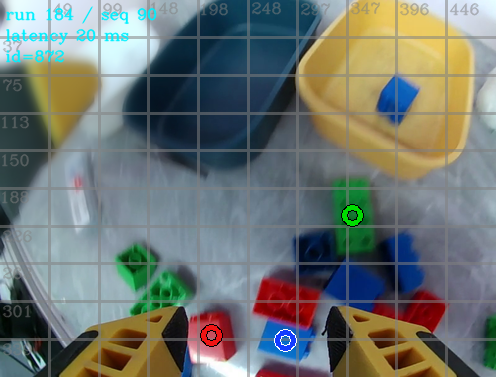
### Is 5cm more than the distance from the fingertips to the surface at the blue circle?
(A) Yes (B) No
B

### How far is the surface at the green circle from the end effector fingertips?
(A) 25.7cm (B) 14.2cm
B

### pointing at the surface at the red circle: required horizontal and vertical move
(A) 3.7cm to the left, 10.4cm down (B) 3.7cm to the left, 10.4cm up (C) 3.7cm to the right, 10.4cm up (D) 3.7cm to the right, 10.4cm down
A

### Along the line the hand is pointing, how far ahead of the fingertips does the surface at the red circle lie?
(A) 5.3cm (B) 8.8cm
A

